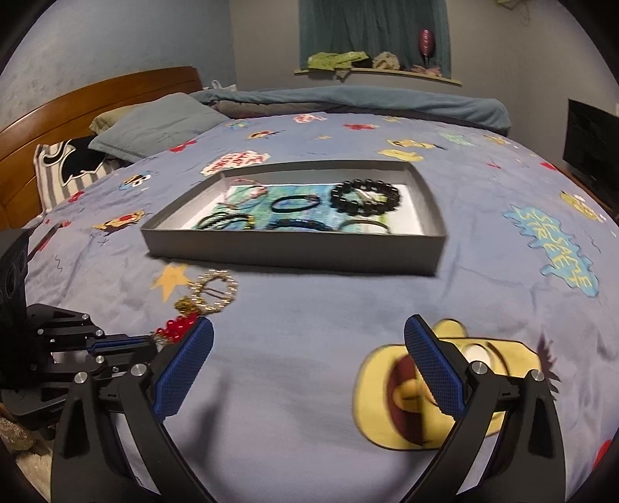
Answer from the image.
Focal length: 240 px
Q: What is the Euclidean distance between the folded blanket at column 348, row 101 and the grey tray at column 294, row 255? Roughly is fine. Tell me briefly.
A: About 1161 mm, straight-line.
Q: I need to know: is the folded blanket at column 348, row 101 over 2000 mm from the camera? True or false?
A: false
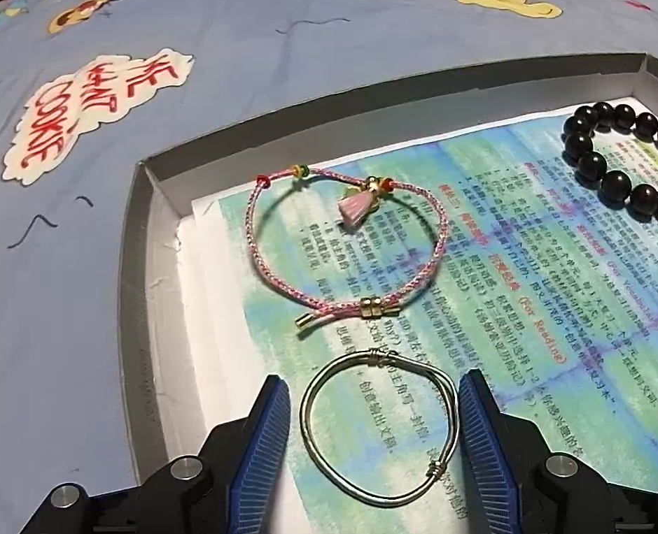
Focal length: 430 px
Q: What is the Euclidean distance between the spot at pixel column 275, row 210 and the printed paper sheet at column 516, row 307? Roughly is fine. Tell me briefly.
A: About 102 mm, straight-line.
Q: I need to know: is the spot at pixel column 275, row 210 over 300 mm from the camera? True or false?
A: false
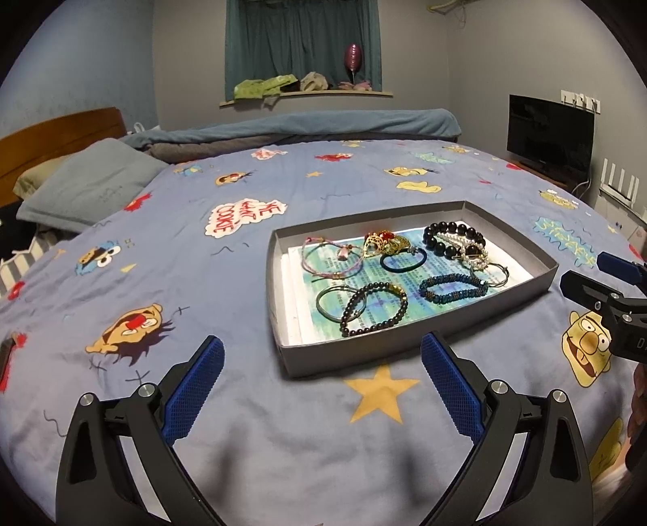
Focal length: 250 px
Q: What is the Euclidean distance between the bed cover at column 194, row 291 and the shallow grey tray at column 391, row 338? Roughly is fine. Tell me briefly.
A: About 220 mm, straight-line.
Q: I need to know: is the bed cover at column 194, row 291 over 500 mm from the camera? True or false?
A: false
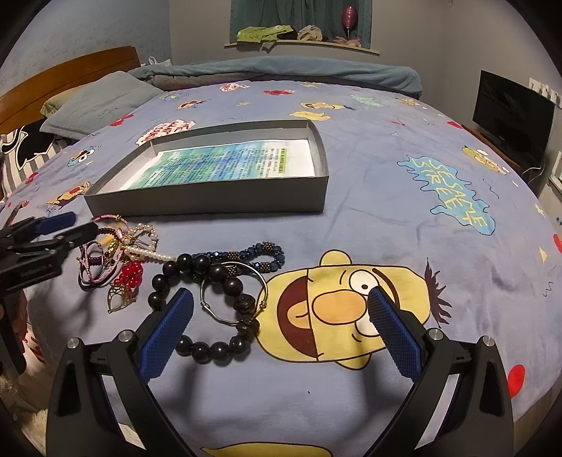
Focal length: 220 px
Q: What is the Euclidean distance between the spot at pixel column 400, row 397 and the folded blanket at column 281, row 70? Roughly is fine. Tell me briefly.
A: About 1323 mm, straight-line.
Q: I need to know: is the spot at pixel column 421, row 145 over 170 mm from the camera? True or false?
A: true
